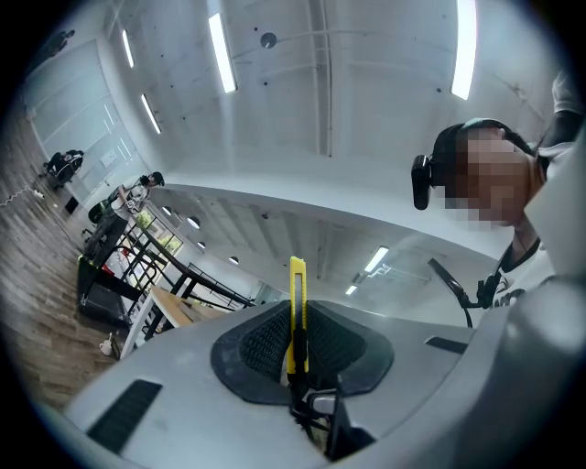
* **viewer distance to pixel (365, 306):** 575 cm
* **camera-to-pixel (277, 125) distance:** 222 cm
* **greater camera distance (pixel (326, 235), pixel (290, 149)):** pixel (326, 235)
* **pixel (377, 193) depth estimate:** 148 cm
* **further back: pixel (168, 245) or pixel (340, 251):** pixel (168, 245)
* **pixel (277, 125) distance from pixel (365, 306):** 747 cm
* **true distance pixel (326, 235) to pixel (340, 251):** 87 cm
